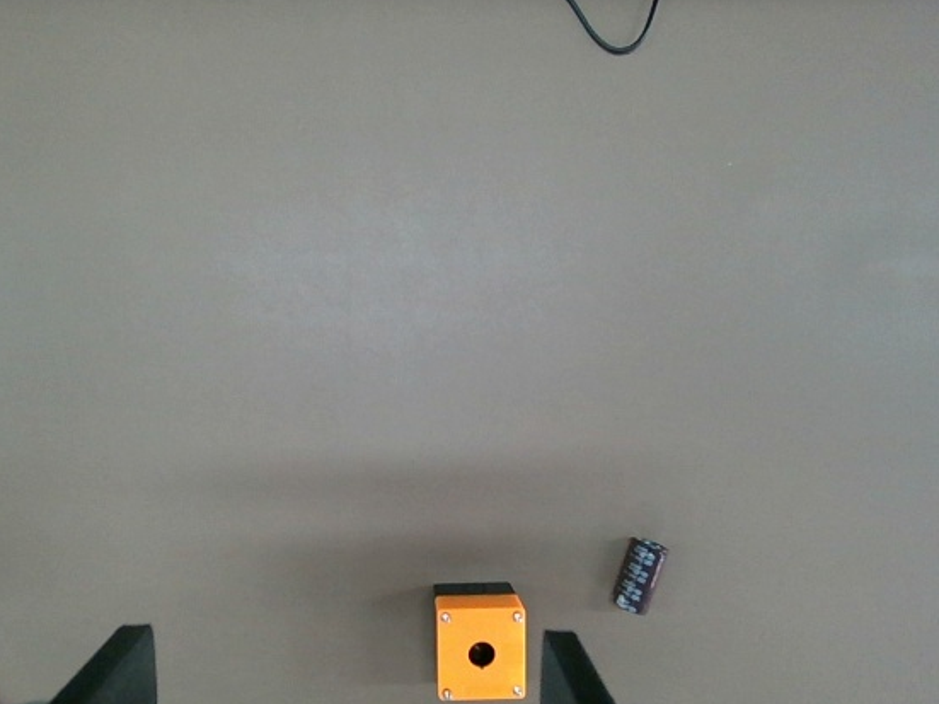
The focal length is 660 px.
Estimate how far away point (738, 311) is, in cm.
57.6
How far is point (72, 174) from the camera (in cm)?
56.5
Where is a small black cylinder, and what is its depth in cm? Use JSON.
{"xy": [638, 577], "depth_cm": 57.3}
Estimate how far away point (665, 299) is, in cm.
57.5
